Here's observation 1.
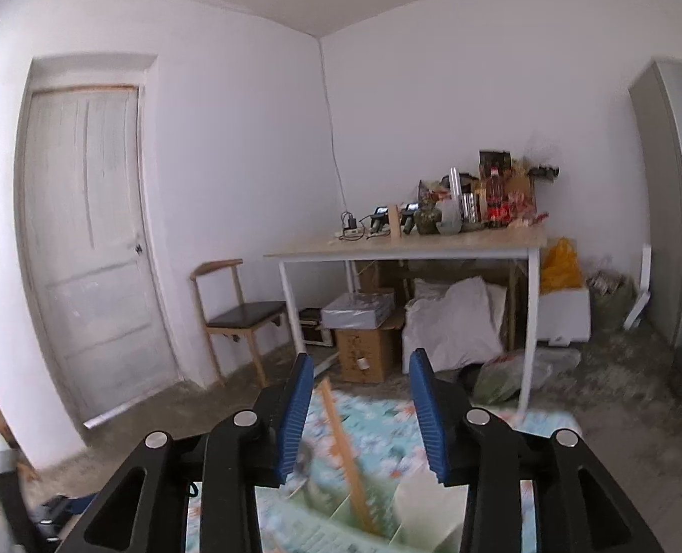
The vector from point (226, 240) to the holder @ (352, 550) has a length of 1.83 meters.
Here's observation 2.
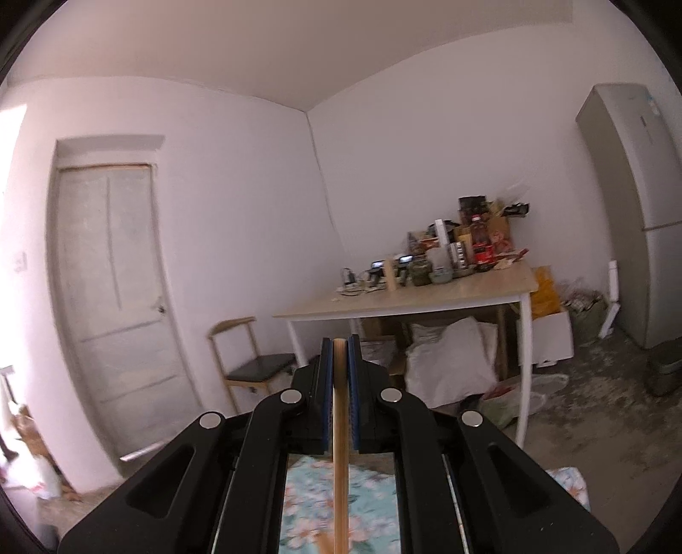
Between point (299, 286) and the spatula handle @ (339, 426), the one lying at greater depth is point (299, 286).
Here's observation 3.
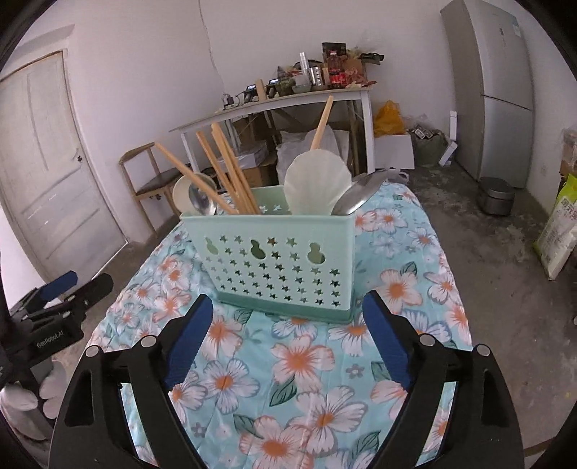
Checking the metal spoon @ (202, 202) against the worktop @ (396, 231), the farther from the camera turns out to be the worktop.
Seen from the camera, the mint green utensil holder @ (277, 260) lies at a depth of 0.21 meters.
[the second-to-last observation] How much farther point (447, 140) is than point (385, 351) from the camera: 0.43 meters.
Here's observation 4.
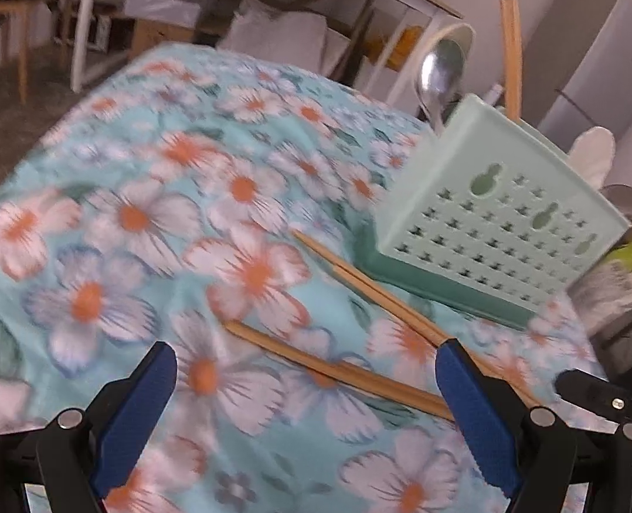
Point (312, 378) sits 0.17 meters from the camera.
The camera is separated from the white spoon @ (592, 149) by 0.21 meters.
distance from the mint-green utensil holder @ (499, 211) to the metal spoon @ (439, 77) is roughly 0.09 meters
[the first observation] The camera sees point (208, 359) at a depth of 1.67 meters.
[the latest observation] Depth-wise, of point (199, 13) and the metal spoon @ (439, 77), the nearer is the metal spoon @ (439, 77).
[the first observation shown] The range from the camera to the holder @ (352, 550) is 0.18 meters.
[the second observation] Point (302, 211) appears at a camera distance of 2.32 meters.
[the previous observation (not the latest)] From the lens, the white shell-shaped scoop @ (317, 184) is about 0.20 meters away.
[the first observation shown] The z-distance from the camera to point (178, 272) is 1.58 meters.
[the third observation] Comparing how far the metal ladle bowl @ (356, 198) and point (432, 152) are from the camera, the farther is point (432, 152).
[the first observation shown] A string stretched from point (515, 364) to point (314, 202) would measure 1.88 meters.
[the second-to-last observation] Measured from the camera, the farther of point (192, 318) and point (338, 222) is point (338, 222).
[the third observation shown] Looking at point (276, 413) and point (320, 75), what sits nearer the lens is point (276, 413).
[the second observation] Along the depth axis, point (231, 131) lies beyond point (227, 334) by 0.25 meters.
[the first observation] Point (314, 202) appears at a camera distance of 2.42 meters.
